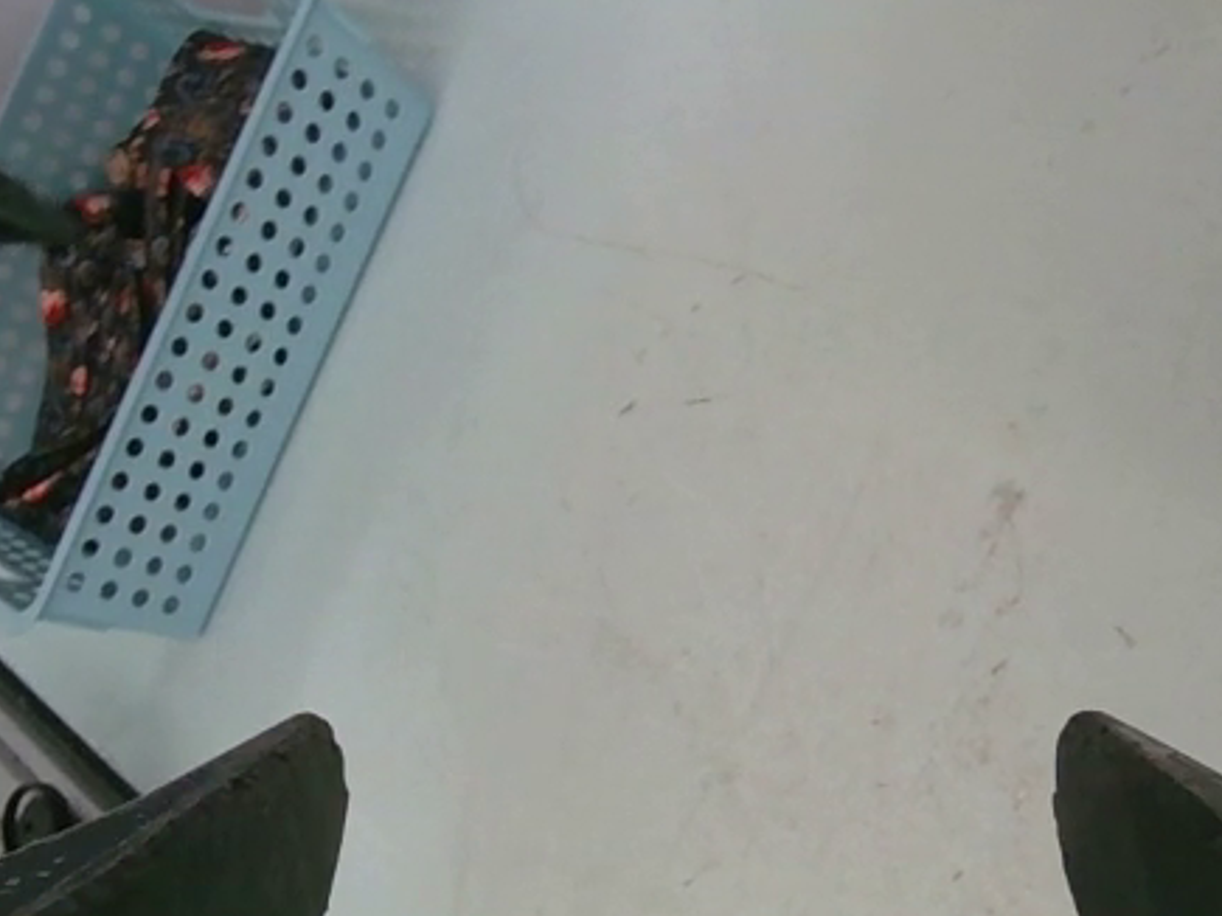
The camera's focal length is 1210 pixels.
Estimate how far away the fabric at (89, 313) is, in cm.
59.9
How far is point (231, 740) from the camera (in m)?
0.523
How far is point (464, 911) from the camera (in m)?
0.440
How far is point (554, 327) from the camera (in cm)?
48.4
